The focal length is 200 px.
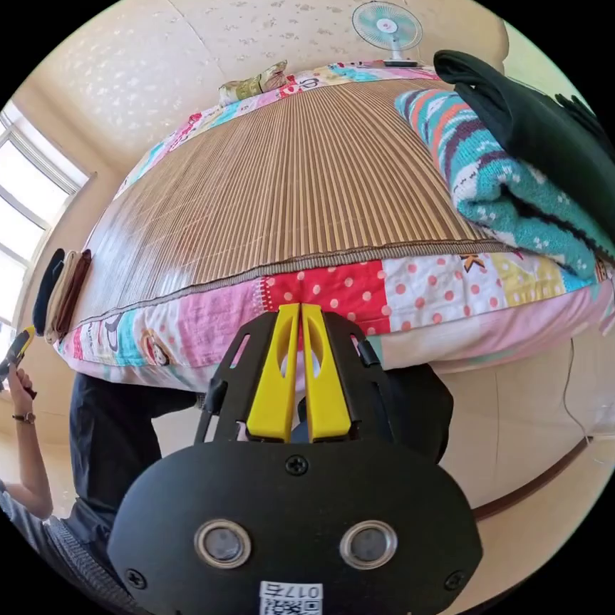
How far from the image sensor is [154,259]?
0.341 metres

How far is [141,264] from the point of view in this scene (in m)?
0.358

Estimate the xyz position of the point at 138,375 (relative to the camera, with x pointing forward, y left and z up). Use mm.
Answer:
(311, 351, -140)

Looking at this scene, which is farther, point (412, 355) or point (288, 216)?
point (288, 216)

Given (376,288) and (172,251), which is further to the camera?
(172,251)

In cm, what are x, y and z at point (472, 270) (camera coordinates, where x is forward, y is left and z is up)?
(16.8, -17.4, 4.0)

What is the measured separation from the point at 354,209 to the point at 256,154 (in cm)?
32.8

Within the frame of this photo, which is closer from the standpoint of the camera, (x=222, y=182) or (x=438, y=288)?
(x=438, y=288)

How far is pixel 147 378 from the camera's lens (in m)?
0.309

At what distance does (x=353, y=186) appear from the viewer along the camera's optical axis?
0.257m

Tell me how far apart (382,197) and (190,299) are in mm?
303

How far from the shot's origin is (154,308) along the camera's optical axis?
0.929 feet

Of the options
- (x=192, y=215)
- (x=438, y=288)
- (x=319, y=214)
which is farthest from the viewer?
(x=192, y=215)

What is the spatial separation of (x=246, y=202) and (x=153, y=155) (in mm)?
1759

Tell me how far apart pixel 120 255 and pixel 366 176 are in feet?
2.229

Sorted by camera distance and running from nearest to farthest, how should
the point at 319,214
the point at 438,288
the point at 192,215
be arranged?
1. the point at 438,288
2. the point at 319,214
3. the point at 192,215

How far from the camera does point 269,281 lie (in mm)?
231

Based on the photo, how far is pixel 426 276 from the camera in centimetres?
18.2

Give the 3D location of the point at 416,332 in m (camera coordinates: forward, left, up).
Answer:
(0.177, -0.105, -0.023)

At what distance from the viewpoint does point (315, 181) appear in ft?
0.925

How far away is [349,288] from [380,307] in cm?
3.7

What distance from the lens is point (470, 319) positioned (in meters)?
0.159

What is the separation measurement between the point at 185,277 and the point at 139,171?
5.570 feet
